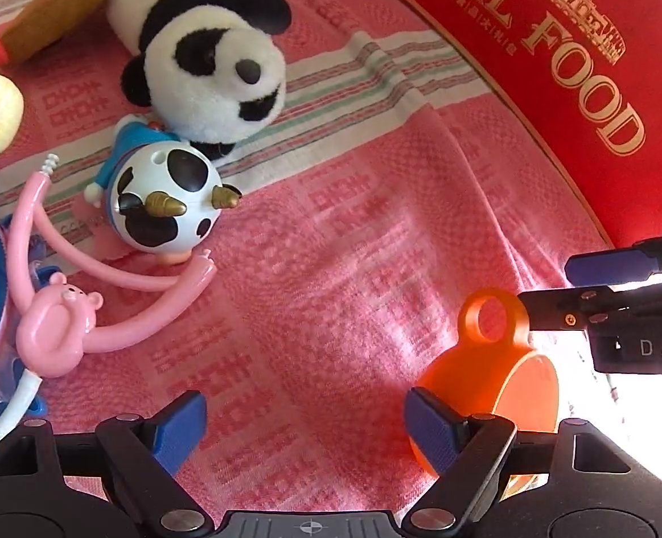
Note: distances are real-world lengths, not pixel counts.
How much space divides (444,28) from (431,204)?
0.19 meters

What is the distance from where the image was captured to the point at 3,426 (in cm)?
12.0

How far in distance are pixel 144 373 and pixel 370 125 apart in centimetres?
19.8

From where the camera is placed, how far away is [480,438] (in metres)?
0.08

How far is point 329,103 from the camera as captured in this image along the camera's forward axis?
10.37 inches

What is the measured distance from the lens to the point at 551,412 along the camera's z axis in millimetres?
156

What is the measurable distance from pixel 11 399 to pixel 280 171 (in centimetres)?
17.7

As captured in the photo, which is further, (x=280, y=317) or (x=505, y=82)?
(x=505, y=82)

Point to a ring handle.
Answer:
(490, 364)

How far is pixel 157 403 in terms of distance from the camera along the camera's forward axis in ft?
0.55

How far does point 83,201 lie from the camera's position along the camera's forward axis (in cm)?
18.7

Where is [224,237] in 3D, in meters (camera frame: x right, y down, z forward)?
(-0.053, -0.016, 0.208)

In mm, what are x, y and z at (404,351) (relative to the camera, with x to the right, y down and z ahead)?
(37, 41, 207)

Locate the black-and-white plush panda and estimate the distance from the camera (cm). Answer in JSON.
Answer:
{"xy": [211, 50], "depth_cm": 16.8}

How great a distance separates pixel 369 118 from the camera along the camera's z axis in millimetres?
266

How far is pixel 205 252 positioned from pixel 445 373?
0.376 feet

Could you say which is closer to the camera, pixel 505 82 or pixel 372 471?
pixel 372 471

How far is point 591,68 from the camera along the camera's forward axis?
9.50 inches

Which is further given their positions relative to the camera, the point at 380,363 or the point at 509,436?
the point at 380,363
